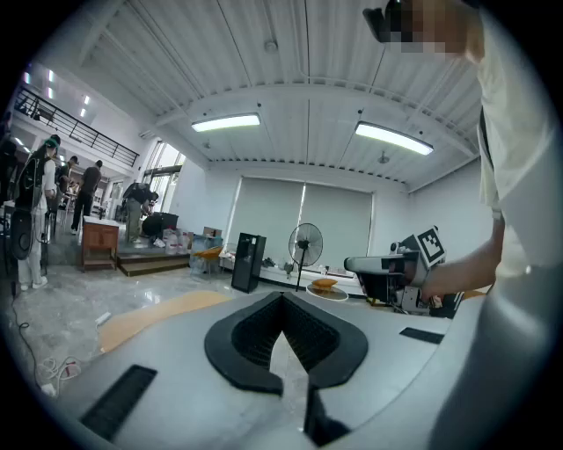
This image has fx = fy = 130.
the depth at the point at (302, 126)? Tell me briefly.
Approximately 191 cm.
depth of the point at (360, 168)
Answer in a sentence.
I'd estimate 270 cm.
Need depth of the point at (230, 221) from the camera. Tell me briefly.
Close to 346 cm.
